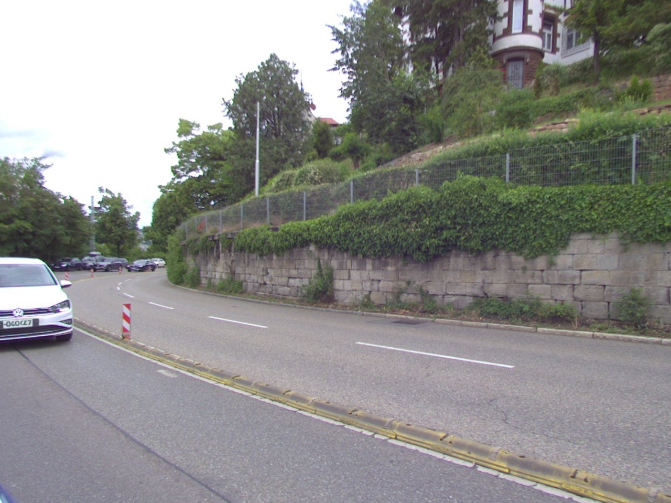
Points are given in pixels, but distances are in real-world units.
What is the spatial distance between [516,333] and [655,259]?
2.84 meters

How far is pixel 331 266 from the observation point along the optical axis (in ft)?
48.5

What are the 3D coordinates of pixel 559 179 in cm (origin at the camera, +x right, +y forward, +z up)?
(505, 1041, 157)

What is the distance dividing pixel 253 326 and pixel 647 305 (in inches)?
326

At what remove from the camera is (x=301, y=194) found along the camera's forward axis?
1703 centimetres

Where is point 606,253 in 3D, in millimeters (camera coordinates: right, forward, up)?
(5238, 8848, -49)

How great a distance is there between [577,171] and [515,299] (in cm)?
296

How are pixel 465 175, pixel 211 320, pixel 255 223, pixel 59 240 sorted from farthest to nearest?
pixel 59 240 > pixel 255 223 > pixel 211 320 > pixel 465 175

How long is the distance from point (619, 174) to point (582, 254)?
5.81ft

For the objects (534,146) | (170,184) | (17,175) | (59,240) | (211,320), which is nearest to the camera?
(534,146)

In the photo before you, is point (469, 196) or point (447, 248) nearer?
point (469, 196)

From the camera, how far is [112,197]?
77097 mm

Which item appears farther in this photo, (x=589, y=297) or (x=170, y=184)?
(x=170, y=184)

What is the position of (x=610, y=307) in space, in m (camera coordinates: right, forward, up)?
(5.26, 8.77, -1.04)

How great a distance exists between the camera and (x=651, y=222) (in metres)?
8.23

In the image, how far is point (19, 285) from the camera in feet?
33.3

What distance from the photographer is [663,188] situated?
821cm

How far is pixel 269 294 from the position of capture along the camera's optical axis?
18.0 meters

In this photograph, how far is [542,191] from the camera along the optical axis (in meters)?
9.70

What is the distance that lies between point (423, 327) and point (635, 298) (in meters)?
4.30

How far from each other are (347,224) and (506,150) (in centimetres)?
485

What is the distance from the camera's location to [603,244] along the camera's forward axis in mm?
8856

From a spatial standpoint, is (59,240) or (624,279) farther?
(59,240)
